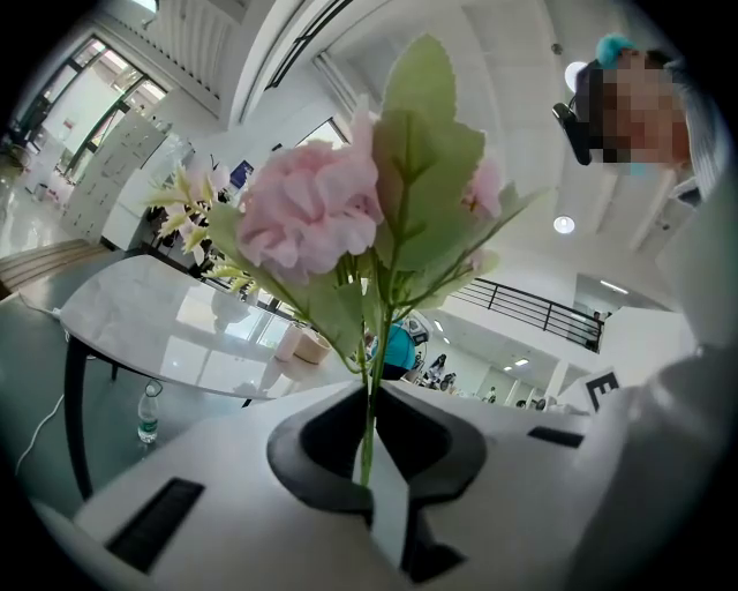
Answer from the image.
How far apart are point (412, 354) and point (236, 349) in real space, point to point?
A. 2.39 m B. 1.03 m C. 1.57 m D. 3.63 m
C
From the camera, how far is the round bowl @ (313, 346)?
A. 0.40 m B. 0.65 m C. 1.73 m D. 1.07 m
B
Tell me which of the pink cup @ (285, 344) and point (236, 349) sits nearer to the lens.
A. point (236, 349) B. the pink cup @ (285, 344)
A
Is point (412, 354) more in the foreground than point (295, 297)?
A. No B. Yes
A
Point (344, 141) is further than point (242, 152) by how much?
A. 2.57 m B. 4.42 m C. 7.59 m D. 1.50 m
D
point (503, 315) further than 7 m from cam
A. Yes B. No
B
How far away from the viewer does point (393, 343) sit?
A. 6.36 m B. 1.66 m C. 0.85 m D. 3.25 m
B
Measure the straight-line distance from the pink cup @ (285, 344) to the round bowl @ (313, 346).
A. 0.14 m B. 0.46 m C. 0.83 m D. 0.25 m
A
